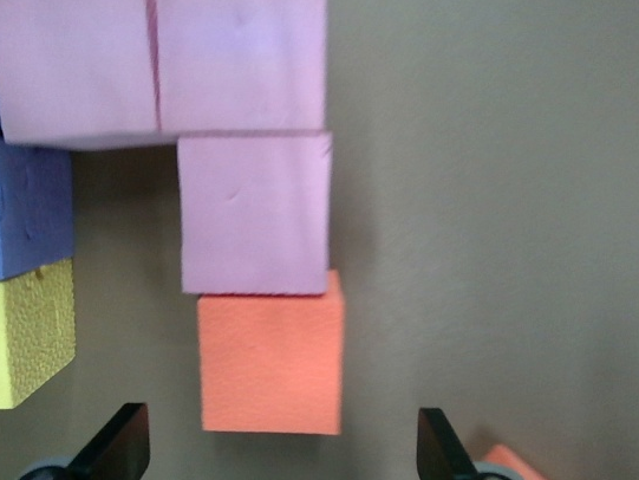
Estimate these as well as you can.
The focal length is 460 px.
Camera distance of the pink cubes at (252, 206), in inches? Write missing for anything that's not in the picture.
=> Approx. 7.0 inches
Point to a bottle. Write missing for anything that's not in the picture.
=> missing
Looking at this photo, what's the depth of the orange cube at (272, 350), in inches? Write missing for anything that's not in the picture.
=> Approx. 7.3 inches
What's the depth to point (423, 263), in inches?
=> Approx. 9.6 inches
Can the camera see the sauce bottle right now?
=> No
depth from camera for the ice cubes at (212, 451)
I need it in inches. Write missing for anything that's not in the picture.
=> missing
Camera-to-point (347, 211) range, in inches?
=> Approx. 9.4 inches
